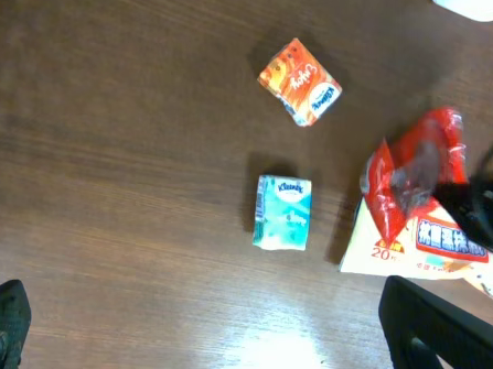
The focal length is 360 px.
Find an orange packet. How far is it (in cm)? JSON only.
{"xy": [292, 77], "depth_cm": 35.6}
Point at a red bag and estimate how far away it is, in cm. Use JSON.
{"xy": [408, 165], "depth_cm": 38.6}
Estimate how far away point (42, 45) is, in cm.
33.6
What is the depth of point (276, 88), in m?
0.359
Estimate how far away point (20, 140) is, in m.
0.341
